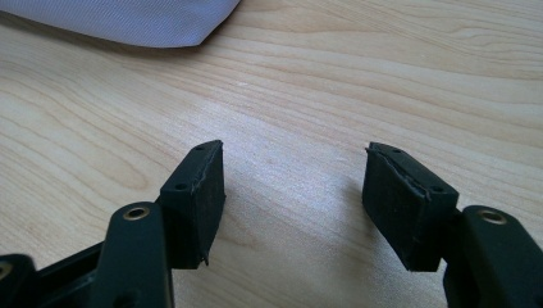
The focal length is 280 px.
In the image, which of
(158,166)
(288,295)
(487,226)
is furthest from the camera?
(158,166)

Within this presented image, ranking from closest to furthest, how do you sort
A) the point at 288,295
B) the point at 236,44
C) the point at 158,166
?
the point at 288,295 → the point at 158,166 → the point at 236,44

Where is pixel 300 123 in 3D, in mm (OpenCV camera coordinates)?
(13, -13, 126)

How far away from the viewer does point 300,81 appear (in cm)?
13.8

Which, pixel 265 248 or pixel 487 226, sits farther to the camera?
pixel 265 248

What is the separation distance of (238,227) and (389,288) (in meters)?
0.056

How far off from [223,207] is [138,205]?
4.5cm

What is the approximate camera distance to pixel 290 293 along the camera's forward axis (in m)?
0.092

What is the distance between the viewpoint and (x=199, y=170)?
0.073 metres

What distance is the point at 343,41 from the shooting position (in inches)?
6.03

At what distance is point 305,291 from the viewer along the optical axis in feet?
0.303

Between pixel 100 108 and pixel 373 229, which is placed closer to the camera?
pixel 373 229

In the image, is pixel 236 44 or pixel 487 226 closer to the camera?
pixel 487 226

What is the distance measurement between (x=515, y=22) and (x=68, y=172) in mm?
246

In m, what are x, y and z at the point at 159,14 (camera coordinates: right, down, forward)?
(-0.049, -0.061, 0.121)

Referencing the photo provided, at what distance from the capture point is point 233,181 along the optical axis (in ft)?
0.367

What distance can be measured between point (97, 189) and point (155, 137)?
0.099 ft

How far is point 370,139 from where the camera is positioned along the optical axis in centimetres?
12.2

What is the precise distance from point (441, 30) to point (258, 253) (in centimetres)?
15.9

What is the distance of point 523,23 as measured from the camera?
161 millimetres

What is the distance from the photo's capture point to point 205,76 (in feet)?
0.459

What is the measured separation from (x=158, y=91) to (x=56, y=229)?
7.1 cm

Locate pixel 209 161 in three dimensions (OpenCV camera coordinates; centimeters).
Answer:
(-1.7, 0.2, 7.9)
